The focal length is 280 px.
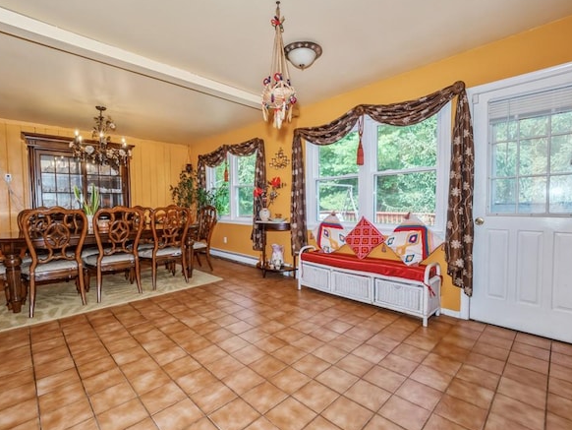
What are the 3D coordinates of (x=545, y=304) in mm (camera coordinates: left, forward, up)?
(-2103, 2296, -724)

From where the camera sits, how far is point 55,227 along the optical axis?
281 centimetres

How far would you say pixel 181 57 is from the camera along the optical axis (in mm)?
2727

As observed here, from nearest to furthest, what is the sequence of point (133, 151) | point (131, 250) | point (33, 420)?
point (33, 420), point (131, 250), point (133, 151)

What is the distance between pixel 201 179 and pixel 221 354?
15.0 feet

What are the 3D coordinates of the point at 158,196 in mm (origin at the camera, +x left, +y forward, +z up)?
(2787, 6143, 408)

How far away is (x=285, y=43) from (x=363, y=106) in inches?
48.3

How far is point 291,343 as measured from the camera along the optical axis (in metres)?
2.21

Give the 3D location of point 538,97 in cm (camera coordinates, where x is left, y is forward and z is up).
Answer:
(-205, 230, 95)

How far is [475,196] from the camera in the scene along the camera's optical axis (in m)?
2.61

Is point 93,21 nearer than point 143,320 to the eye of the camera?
Yes

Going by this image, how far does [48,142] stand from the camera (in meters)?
4.66

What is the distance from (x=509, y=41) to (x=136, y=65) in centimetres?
336

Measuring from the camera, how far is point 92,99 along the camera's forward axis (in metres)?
3.69

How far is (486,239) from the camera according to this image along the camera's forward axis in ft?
8.45

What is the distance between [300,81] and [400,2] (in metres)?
1.41

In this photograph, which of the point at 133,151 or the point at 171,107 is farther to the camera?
the point at 133,151

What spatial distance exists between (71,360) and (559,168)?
3946 millimetres

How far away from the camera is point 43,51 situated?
8.12 ft

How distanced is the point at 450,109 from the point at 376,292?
1920 millimetres

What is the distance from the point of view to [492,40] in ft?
8.05

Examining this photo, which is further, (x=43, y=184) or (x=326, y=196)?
(x=43, y=184)

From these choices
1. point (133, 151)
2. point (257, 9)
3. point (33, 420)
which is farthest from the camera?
point (133, 151)
